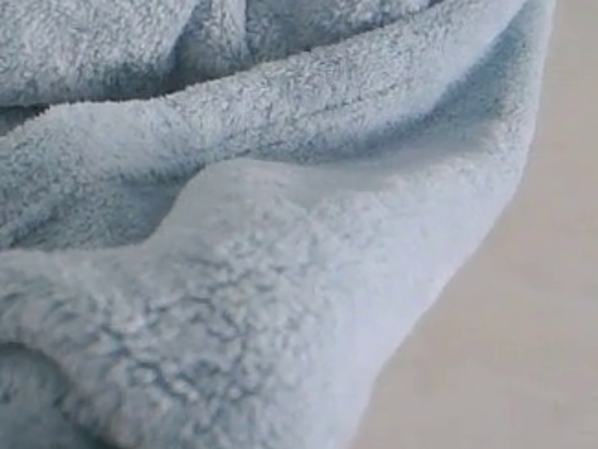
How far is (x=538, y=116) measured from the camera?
1.085 ft

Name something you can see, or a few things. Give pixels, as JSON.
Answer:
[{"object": "towel", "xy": [170, 291]}]

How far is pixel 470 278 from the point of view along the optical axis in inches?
12.28

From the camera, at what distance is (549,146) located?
32.7 cm

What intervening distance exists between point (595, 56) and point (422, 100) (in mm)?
83

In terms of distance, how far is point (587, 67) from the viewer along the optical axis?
33.8 centimetres

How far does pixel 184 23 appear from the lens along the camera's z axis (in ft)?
0.94

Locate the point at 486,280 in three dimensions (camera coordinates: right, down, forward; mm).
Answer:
(63, 19, 312)

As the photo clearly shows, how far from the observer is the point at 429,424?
29.6cm

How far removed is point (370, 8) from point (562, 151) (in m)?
0.09

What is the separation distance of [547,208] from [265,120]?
0.361 ft

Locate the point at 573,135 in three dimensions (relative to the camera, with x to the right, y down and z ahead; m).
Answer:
(0.095, -0.031, 0.329)

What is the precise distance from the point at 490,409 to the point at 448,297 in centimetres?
3.9

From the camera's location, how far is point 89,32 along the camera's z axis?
0.27 m

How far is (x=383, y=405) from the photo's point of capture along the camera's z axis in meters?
0.30
